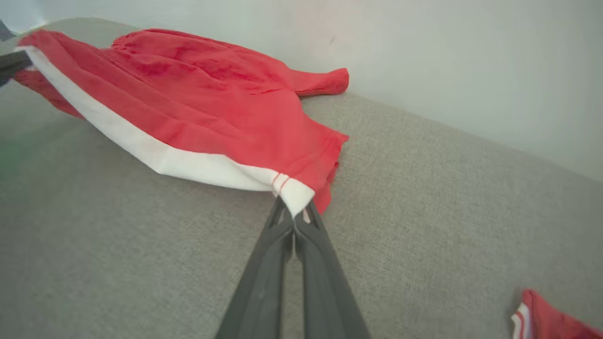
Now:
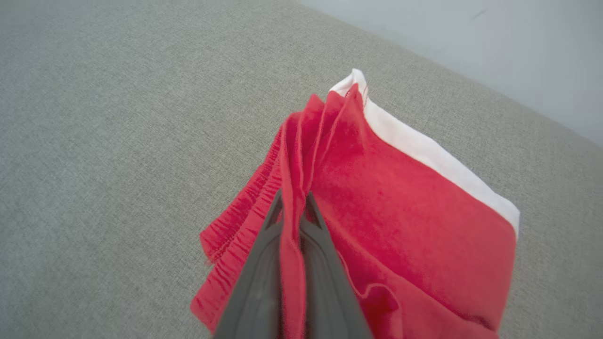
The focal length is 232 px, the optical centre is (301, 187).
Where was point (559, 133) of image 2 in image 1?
[360, 110]
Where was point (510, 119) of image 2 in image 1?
[320, 104]
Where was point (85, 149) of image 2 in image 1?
out of view
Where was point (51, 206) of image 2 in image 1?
out of view
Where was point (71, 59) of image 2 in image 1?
out of view
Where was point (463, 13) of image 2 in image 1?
[318, 43]
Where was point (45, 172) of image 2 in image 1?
out of view
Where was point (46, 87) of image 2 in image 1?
out of view
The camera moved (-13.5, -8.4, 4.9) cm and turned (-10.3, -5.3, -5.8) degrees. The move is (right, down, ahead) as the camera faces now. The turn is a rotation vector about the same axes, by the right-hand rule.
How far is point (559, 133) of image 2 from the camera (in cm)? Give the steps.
In image 1: (360, 110)
Lens distortion: too large to triangulate
Depth by eye ≈ 20.9 cm
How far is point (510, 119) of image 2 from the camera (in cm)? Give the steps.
In image 1: (320, 104)
Lens distortion: too large to triangulate
Depth by eye ≈ 21.2 cm
